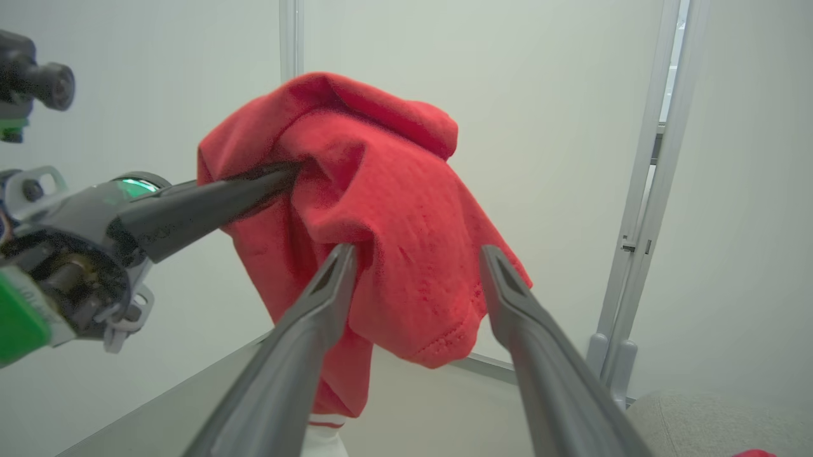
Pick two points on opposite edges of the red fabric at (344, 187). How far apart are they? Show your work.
True size ≈ 13.7 cm
Endpoints: (291, 81), (434, 367)
Size in pixels = √((434 - 291)² + (367 - 81)²) = 320 px
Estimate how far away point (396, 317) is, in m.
0.13
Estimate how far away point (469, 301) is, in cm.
14.3
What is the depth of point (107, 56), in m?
0.55
